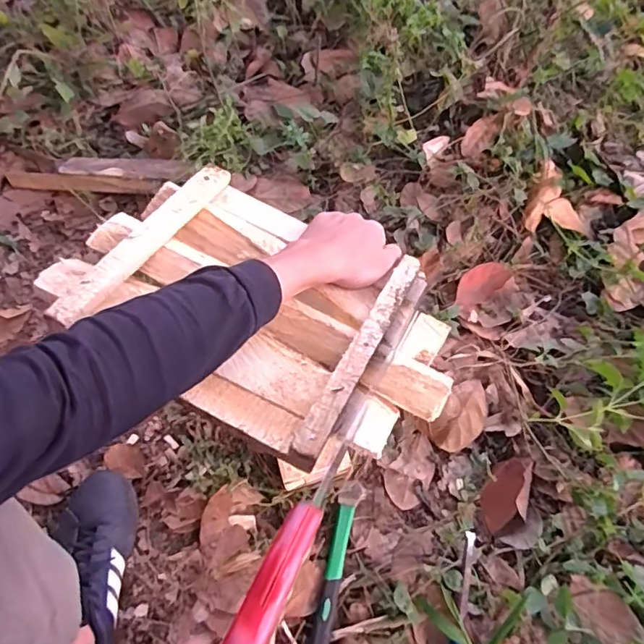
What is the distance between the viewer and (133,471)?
742mm

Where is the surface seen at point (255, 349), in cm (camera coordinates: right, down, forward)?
(-6.0, 2.5, 47.6)

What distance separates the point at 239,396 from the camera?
17.53 inches

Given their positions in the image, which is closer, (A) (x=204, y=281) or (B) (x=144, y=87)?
(A) (x=204, y=281)

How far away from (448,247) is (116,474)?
0.612m

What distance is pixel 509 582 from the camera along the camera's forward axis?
2.151 ft

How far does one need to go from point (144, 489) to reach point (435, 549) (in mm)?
397

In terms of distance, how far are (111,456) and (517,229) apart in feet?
2.398

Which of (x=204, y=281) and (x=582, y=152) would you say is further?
(x=582, y=152)

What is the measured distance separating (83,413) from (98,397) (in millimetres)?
16

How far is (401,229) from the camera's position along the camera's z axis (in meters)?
0.875

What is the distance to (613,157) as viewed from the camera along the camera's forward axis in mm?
999

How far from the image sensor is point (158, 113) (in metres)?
0.982

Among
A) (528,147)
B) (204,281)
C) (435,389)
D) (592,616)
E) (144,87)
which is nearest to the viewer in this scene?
(204,281)

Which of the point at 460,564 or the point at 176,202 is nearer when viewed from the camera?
the point at 176,202

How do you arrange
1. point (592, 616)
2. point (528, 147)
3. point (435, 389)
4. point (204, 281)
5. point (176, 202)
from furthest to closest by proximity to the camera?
point (528, 147) > point (592, 616) > point (176, 202) > point (435, 389) > point (204, 281)

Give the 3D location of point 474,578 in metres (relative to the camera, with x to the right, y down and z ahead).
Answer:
(0.190, 0.320, 0.659)

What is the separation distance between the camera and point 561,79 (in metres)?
1.006

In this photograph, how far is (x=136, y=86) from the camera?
1.022m

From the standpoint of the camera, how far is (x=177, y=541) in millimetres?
695

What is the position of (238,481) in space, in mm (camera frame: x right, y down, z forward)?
(-112, 214, 709)

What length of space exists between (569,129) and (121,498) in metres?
0.927

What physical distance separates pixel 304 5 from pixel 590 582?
1183mm
